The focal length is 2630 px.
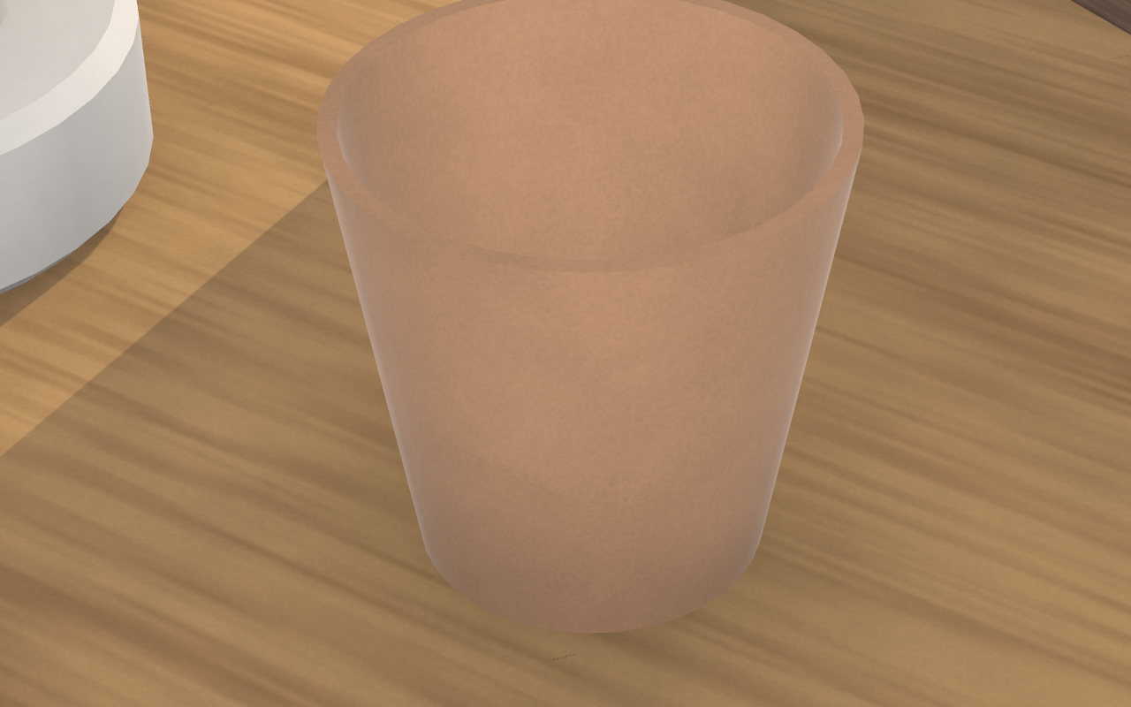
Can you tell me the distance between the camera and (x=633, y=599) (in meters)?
0.40

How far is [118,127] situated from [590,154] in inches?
4.27

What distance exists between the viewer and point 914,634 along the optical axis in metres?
0.41

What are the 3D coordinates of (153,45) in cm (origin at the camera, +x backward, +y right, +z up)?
(-55.5, -8.7, 6.5)

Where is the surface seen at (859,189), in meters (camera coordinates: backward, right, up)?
(-0.508, 0.057, 0.032)

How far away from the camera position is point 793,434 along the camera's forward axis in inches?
17.63

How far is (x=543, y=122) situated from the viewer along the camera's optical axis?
1.390 feet

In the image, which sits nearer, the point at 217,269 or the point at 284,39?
the point at 217,269

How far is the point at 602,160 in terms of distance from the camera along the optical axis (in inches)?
16.84

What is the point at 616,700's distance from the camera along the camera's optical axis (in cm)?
39.7

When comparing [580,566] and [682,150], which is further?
[682,150]

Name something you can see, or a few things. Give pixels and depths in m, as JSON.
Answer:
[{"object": "cup", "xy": [590, 372], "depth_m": 0.367}]

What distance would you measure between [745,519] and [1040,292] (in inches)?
3.99

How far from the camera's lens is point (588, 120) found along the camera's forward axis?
1.393 feet

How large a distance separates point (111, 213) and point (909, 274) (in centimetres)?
15.0

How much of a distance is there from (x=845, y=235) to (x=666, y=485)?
0.12 metres

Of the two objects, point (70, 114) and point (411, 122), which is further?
point (70, 114)

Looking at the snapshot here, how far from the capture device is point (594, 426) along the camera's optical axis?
0.38 metres
